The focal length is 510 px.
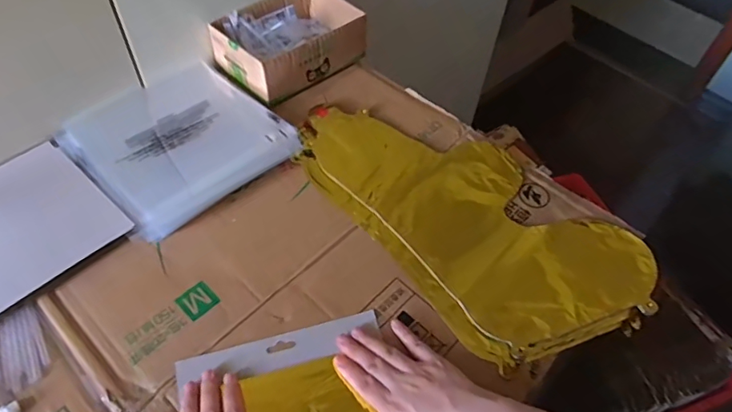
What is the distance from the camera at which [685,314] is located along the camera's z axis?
0.833 meters

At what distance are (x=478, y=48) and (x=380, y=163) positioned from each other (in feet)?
3.448

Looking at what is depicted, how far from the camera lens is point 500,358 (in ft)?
1.644

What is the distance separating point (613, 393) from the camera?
29.12 inches

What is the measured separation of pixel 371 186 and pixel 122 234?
283 mm

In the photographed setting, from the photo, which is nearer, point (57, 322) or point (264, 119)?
point (57, 322)

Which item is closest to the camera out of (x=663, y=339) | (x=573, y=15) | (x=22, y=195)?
(x=22, y=195)

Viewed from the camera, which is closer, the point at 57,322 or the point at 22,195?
the point at 57,322

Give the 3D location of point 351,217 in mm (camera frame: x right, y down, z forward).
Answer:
(-17, 13, 591)

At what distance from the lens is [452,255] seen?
1.846 ft

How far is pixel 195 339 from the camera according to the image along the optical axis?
49.2 centimetres

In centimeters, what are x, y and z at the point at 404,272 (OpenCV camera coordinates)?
(4.1, 7.1, 54.9)

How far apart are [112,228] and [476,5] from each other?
4.038ft

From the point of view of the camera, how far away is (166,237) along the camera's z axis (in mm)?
559

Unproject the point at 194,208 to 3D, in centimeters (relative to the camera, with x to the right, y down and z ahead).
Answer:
(-19.4, 0.2, 57.7)

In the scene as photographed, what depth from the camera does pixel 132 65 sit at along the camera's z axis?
0.661m

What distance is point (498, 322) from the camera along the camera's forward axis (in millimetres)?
521

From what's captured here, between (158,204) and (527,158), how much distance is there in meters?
0.863

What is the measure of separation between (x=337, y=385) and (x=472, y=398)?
12.4 cm

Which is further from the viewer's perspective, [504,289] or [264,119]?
[264,119]

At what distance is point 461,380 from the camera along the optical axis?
454 millimetres

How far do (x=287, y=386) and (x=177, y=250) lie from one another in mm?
194

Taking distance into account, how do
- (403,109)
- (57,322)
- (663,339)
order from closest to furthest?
(57,322), (403,109), (663,339)
